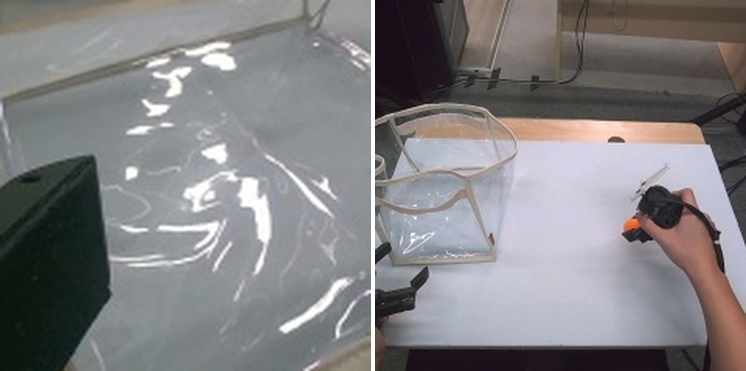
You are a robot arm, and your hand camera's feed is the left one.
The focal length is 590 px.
Input: Next, the distance between the bag located at (305, 184) and pixel (87, 192). Roughly is fine.
Output: 153mm
Input: Which would the camera see as farther away: the bag located at (305, 184) or pixel (146, 100)?
Output: pixel (146, 100)
Input: Between pixel (141, 157) and pixel (146, 100), how far is it? Roughly is fine.
Output: 55mm
Input: Give me the depth of pixel (353, 234). Roughly is fine.
Output: 204mm
